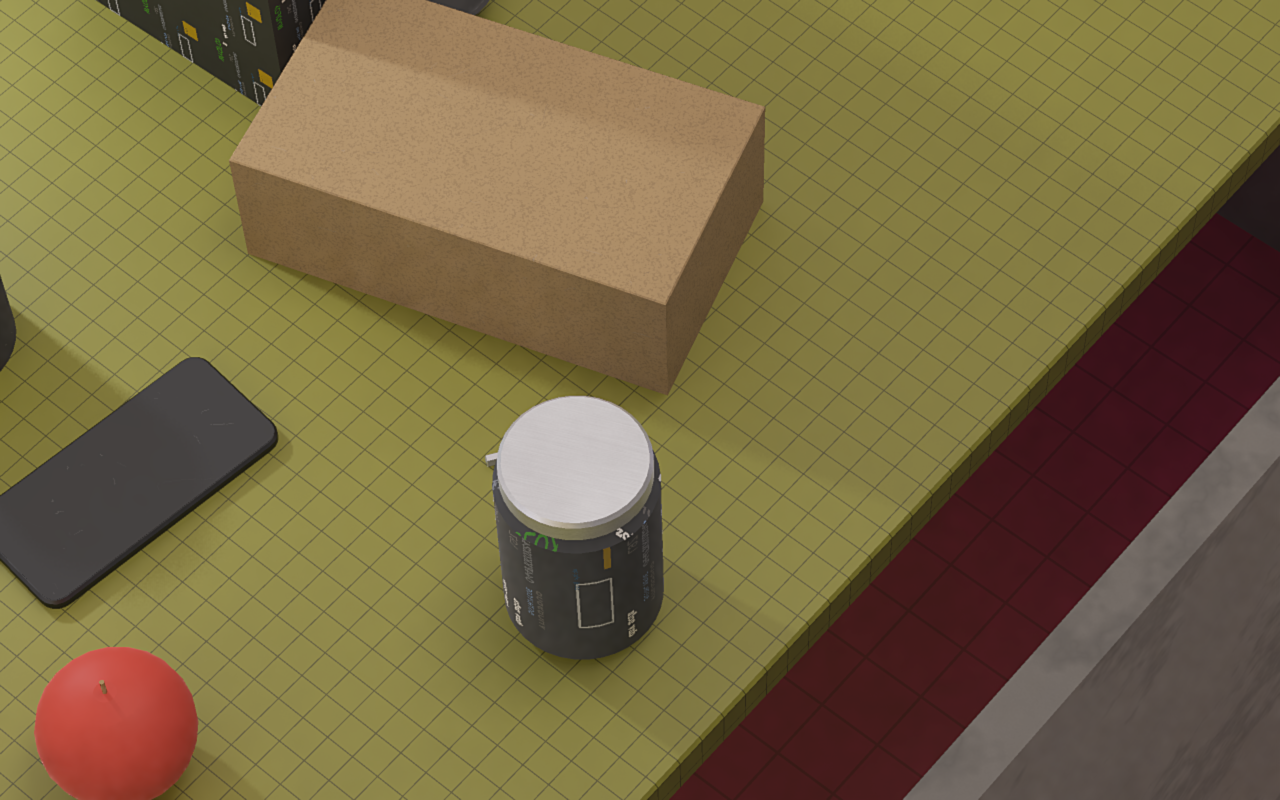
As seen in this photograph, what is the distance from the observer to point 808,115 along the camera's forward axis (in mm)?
1895

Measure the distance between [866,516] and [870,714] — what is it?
0.695 metres

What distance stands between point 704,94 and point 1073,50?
0.254 meters

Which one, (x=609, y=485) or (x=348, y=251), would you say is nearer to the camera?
(x=609, y=485)

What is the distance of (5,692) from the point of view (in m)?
1.698

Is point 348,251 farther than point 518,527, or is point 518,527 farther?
point 348,251

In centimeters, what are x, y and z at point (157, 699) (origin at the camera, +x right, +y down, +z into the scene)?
(-23.8, 14.8, 161.7)

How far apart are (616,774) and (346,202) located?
1.129 ft

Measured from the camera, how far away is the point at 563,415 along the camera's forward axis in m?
1.625

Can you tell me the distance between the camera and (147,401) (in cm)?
178.5

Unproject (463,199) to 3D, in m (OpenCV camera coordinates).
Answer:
(-0.095, -0.107, 1.757)

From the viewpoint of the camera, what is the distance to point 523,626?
1.692 metres

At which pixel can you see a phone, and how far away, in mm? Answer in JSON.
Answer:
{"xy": [129, 480], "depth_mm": 1758}

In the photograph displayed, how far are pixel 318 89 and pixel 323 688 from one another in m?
0.337

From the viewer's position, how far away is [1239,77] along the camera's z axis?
190.4 centimetres

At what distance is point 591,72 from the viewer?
180.3 cm

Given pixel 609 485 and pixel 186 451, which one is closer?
pixel 609 485

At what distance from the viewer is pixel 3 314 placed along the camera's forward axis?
1789 millimetres
